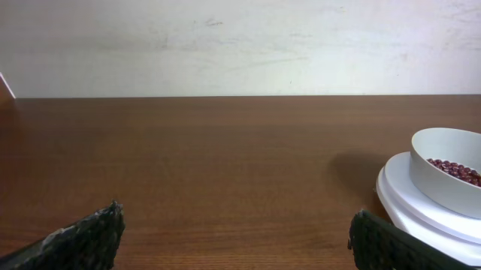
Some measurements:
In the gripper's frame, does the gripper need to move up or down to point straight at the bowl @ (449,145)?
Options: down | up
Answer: down
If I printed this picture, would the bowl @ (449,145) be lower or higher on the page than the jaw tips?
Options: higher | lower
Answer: higher
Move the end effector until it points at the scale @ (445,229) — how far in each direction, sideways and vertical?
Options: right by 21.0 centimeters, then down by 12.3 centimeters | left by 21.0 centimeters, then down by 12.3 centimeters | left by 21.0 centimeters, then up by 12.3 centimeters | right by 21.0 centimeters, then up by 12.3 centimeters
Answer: right by 21.0 centimeters, then down by 12.3 centimeters
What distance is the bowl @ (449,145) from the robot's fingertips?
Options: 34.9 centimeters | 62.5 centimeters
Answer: 34.9 centimeters
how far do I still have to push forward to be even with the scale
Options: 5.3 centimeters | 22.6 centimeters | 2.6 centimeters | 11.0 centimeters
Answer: 11.0 centimeters
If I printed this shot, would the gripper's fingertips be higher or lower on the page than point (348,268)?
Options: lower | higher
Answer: higher
